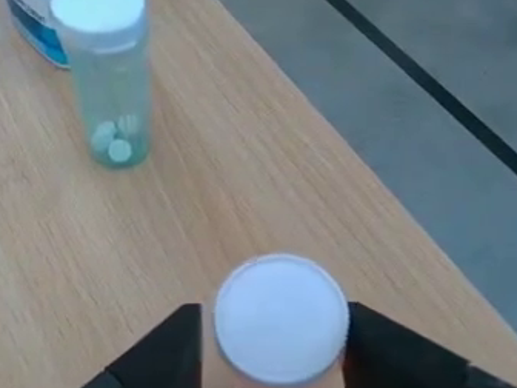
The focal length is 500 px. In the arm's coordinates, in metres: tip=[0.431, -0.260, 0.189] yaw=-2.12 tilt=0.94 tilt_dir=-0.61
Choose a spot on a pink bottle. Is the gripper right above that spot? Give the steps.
Pink bottle: pixel (279, 345)
Spot straight below the gripper: (279, 324)
Error right in the image ≈ -0.003 m
Error up in the image ≈ -0.010 m
Image right, in the arm's axes = (cos(yaw), sin(yaw)) = (cos(-2.12), sin(-2.12)) = (-0.522, -0.853)
Image up, in the arm's axes = (-sin(yaw), cos(yaw)) = (0.853, -0.522)
Move = error right × image right + error up × image up = -0.003 × (-0.522, -0.853) + (-0.010) × (0.853, -0.522) = (-0.007, 0.008) m
Target = tip + move = (0.431, -0.260) + (-0.007, 0.008) = (0.424, -0.252) m
Length of the move = √((-0.007)² + 0.008²) = 0.011 m
Lined up (within 0.02 m)? 0.011 < 0.02, so yes
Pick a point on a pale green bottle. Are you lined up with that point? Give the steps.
Pale green bottle: pixel (111, 82)
Spot straight below the gripper: (279, 324)
Error right in the image ≈ -0.046 m
Error up in the image ≈ 0.075 m
Image right, in the arm's axes = (cos(yaw), sin(yaw)) = (cos(-2.12), sin(-2.12)) = (-0.522, -0.853)
Image up, in the arm's axes = (-sin(yaw), cos(yaw)) = (0.853, -0.522)
Move = error right × image right + error up × image up = -0.046 × (-0.522, -0.853) + 0.075 × (0.853, -0.522) = (0.088, 0.000) m
Target = tip + move = (0.431, -0.260) + (0.088, 0.000) = (0.519, -0.260) m
Length of the move = √(0.088² + 0.000²) = 0.088 m
Lined up (within 0.02 m)? 0.088 ≥ 0.02, so no
